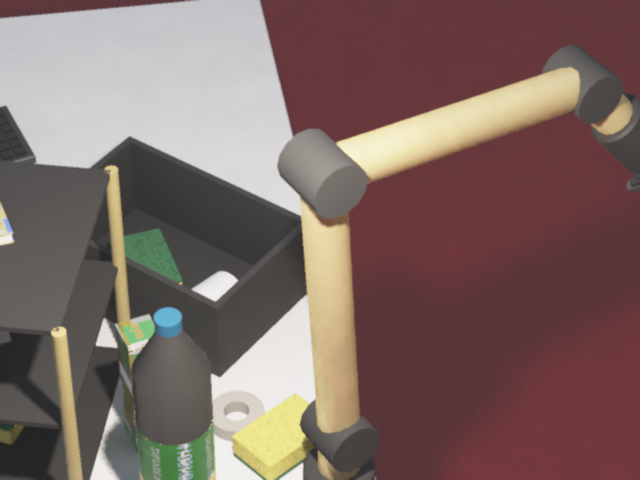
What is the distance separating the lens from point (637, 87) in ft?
13.79

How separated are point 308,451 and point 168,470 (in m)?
0.22

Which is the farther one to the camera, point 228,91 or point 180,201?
point 228,91

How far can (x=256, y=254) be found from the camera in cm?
271.4

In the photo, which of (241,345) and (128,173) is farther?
(128,173)

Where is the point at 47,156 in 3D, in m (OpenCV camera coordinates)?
(-0.386, -0.118, 2.906)

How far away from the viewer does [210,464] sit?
2.34 meters

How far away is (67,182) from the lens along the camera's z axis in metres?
2.40

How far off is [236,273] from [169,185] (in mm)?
150

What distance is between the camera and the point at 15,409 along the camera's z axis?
2.33 metres

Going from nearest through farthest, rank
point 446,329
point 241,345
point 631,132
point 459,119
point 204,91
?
point 459,119 → point 631,132 → point 241,345 → point 204,91 → point 446,329

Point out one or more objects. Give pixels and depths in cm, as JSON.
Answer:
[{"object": "bottle", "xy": [173, 404], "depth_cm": 224.0}]

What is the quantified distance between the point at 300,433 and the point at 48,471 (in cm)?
30.5

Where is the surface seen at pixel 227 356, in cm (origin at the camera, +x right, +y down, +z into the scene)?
(-11.6, 14.6, 257.3)

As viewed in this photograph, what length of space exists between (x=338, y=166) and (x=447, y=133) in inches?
6.90

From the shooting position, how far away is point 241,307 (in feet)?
8.38

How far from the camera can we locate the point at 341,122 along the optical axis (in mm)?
4116

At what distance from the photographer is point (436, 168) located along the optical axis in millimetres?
4008
